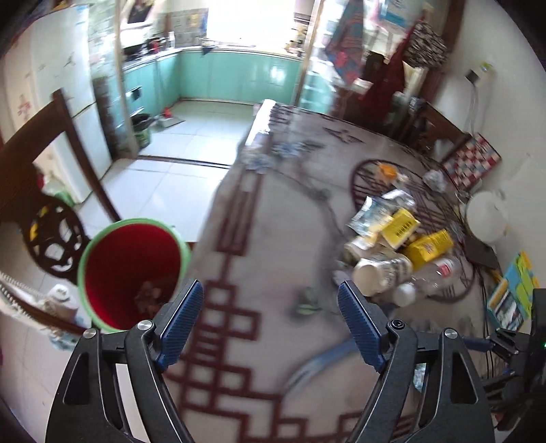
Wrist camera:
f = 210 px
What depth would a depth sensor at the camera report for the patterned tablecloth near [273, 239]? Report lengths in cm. 30.6cm
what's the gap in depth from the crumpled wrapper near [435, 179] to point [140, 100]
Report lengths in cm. 103.0cm
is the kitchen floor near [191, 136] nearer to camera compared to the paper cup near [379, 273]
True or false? False
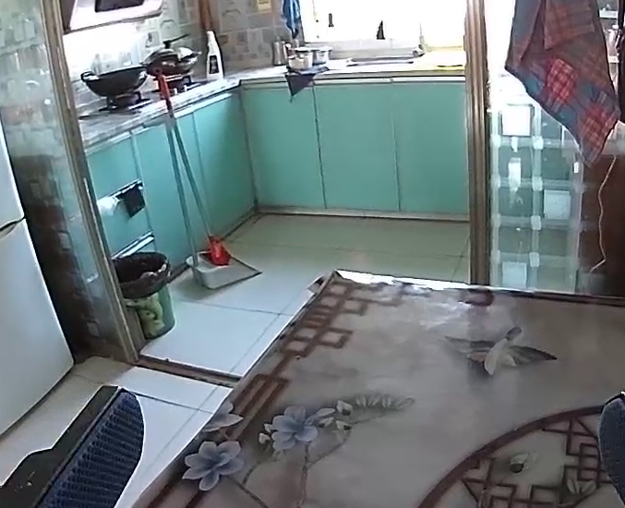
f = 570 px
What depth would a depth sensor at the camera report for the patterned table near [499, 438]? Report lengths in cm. 50.3cm
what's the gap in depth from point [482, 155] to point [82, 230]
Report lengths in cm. 67.7cm
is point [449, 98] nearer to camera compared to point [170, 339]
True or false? False
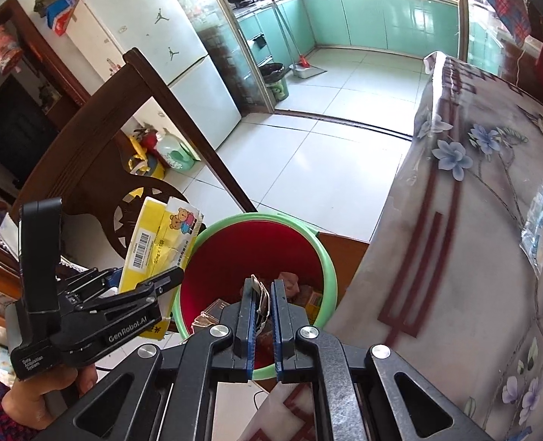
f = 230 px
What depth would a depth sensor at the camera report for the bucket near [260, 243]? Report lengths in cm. 40.6cm
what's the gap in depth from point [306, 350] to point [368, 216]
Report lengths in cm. 93.7cm
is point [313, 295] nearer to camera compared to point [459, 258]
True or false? False
